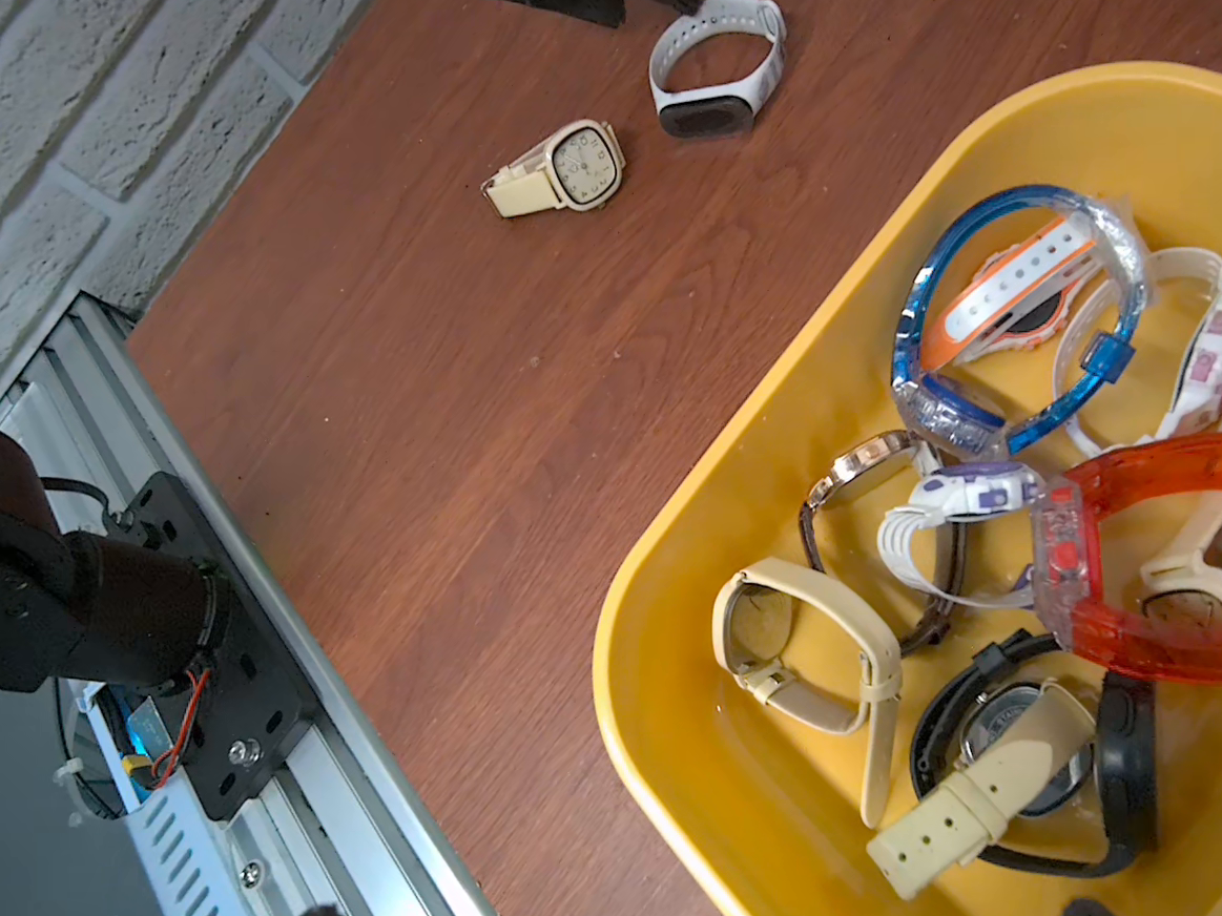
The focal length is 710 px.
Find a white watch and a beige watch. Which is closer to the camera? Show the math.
White watch: at (715, 111), depth ≈ 33.1 cm
Beige watch: at (757, 601), depth ≈ 24.6 cm
Compare the depths: 24.6 < 33.1
Closer: beige watch
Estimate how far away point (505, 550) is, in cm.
31.9
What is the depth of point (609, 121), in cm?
36.3
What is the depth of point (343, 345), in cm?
39.4
